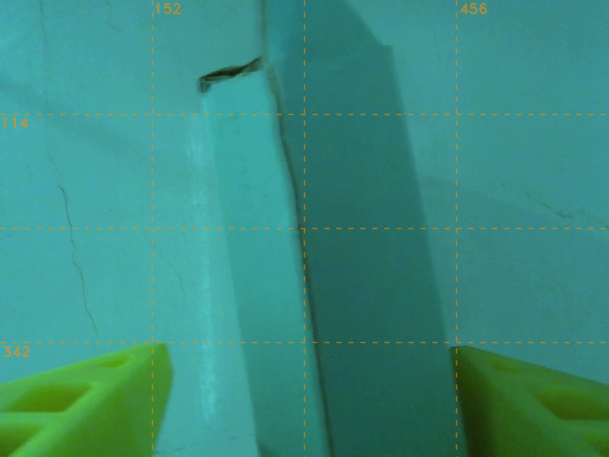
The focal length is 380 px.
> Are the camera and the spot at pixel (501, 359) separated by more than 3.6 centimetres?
Yes.
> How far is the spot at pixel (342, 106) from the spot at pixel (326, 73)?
0.7 centimetres.
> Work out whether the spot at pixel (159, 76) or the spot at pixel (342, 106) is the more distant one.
The spot at pixel (159, 76).
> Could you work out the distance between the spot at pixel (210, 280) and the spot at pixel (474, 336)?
14.3 centimetres.
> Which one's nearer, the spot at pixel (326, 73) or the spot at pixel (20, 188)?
The spot at pixel (326, 73).
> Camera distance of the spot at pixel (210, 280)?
21.3 centimetres.
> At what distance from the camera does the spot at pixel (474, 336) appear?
18.4 centimetres.
